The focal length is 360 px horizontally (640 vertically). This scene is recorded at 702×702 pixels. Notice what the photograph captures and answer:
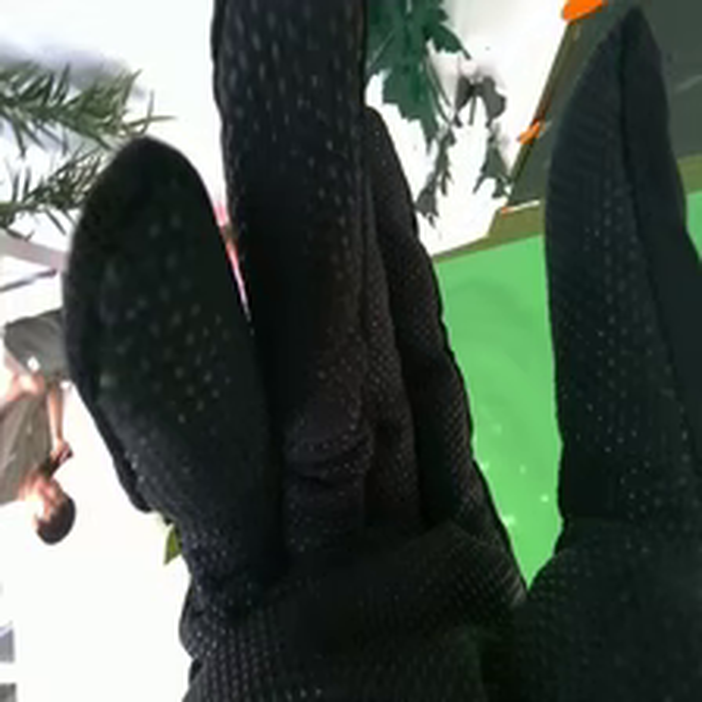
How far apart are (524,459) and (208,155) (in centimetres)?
131.0

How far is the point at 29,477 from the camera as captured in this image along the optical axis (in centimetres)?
187.4

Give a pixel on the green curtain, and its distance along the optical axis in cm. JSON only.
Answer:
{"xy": [493, 352], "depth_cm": 127.3}

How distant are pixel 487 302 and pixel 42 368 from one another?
2.174m

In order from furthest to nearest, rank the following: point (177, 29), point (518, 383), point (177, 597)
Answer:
point (177, 597)
point (518, 383)
point (177, 29)

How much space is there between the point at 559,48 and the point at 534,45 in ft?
0.044

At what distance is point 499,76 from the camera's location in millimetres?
176

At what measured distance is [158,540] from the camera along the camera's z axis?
8.724 ft

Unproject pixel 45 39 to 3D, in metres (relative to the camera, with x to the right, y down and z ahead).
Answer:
(-0.098, -0.055, 0.112)

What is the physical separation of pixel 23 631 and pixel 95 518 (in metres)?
0.692

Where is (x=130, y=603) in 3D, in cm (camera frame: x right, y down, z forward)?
(-166.1, 106.3, 260.0)

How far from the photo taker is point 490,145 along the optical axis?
0.223 m

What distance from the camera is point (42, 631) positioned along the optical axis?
2.562 m

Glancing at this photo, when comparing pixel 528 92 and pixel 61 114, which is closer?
pixel 61 114

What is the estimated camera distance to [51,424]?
1.931 metres

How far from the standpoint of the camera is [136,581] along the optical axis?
8.574 feet

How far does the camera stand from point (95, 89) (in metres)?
0.129

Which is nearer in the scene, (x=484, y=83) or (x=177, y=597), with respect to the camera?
(x=484, y=83)

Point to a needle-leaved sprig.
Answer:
[61, 117]
